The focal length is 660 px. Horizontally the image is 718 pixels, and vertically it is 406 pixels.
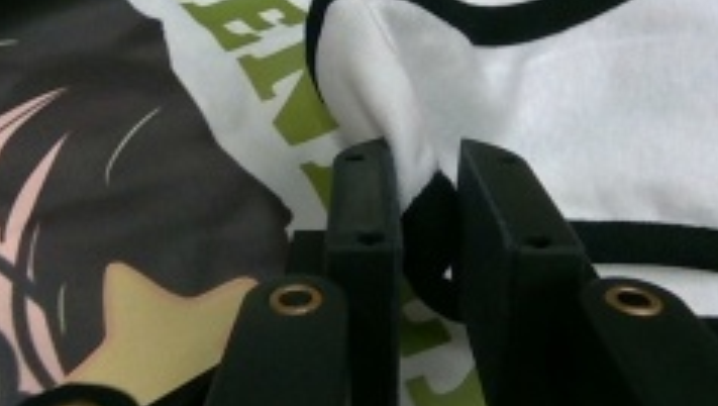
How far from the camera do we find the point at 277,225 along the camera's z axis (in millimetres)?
125

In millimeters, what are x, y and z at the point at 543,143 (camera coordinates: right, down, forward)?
(34, -11, 119)

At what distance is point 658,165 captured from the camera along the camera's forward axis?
125 millimetres

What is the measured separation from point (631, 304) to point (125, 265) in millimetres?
82

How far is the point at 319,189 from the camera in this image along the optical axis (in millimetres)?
131

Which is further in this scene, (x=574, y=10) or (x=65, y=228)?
(x=574, y=10)

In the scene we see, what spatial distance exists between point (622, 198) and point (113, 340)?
0.301 feet

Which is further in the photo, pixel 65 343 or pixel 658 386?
pixel 65 343

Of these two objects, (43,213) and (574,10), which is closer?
(43,213)

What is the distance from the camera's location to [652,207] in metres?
0.123

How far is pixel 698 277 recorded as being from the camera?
129mm

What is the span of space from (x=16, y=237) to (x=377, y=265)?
7.1 centimetres

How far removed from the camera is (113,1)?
0.451 ft

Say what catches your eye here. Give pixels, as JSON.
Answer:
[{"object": "white fabric", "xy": [389, 92]}]

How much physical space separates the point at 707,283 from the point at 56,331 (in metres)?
0.119

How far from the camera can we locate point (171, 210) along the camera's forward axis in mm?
121

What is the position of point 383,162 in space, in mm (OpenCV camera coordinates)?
(3, -6, 94)

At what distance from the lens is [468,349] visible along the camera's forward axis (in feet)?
0.377
